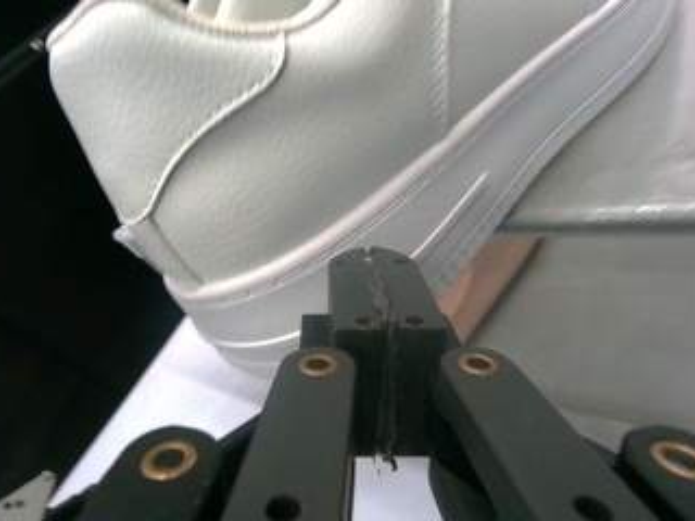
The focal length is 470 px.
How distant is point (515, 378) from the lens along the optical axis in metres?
0.068

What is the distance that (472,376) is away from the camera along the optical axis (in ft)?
0.226

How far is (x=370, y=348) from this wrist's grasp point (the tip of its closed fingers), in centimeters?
3.3

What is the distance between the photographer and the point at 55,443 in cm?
118.8

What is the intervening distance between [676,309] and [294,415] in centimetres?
31.5

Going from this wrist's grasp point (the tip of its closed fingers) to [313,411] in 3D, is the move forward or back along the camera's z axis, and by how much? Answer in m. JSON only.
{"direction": "back", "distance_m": 0.051}

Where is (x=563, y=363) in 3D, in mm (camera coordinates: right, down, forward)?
(139, 67, 311)

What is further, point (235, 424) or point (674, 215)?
point (235, 424)

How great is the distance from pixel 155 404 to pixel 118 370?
2.924ft

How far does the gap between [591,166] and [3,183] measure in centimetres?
126.5

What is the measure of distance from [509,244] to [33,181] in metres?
1.155

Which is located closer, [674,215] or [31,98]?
[674,215]

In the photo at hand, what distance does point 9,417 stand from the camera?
3.665 feet

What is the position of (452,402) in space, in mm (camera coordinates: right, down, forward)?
(15, 20, 66)

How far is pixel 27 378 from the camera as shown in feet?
3.745

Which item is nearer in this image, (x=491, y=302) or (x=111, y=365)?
(x=491, y=302)

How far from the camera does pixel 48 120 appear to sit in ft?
3.569

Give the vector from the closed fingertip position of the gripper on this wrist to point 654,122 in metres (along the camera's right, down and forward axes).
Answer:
(0.093, -0.050, 0.039)

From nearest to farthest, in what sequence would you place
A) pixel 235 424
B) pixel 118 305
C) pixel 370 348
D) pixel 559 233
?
pixel 370 348 → pixel 559 233 → pixel 235 424 → pixel 118 305

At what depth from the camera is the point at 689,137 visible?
0.461ft

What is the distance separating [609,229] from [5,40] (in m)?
1.300

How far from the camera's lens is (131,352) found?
1.313m

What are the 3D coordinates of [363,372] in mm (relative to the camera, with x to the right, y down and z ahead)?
(3, 19, 82)

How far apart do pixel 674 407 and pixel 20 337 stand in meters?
1.315

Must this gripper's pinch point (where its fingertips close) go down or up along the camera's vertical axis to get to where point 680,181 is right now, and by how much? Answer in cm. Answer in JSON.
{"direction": "up", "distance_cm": 2.8}

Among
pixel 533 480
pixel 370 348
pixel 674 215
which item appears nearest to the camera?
pixel 533 480

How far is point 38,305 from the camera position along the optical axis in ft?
3.757
